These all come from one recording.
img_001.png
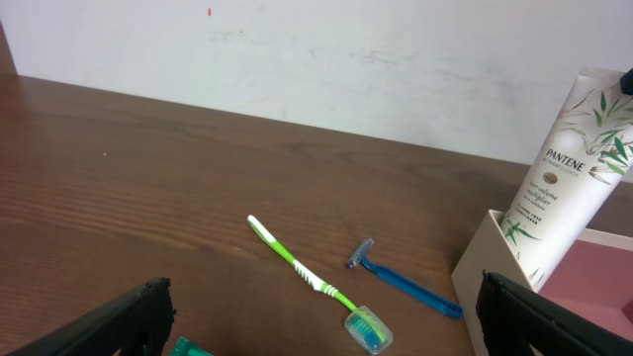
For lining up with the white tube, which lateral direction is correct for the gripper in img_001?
Right.
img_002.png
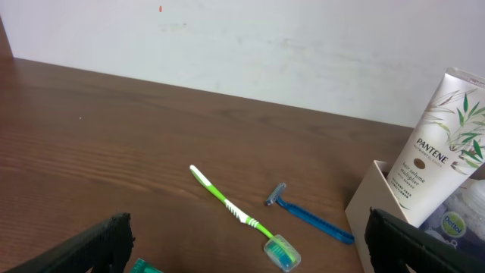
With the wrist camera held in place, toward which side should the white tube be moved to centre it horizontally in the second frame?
Left.
